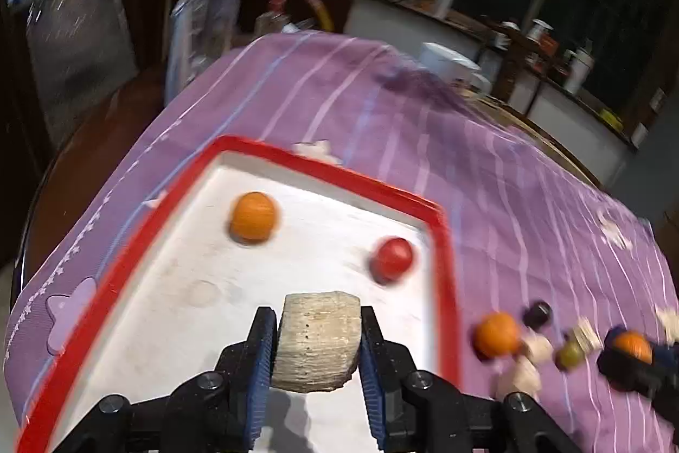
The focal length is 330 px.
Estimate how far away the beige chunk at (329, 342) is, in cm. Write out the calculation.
Actual size ≈ 2.5 cm
Edge pixels: (279, 335), (358, 347)
Size in the image = √((358 - 279)² + (347 - 335)²) = 80 px
Distance = focal length · actual size / size in the image = 330 · 2.5 / 80 = 10.3 cm
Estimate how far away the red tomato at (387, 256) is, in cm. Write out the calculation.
Actual size ≈ 2.6 cm
Edge pixels: (378, 247), (404, 273)
Size in the image = √((404 - 378)² + (273 - 247)²) = 37 px
Distance = focal length · actual size / size in the image = 330 · 2.6 / 37 = 23.2 cm
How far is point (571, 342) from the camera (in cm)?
22.0
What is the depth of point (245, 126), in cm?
33.5
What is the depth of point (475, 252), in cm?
29.0
